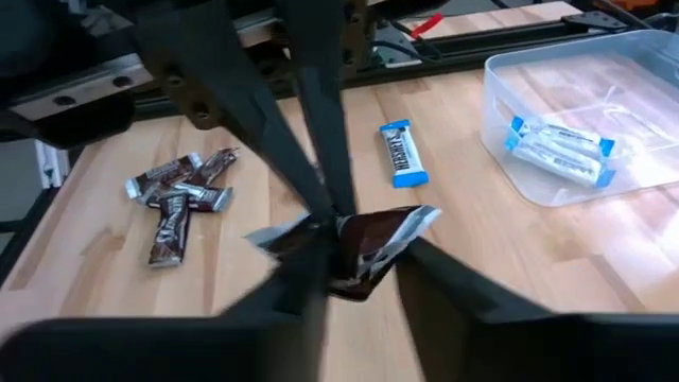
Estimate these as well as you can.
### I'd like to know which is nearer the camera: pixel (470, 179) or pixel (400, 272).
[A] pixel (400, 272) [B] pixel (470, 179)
A

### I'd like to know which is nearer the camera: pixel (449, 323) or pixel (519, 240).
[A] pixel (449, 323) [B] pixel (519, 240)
A

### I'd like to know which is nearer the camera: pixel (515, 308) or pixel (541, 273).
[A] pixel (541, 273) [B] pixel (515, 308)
B

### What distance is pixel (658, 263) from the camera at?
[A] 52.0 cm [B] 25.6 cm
B

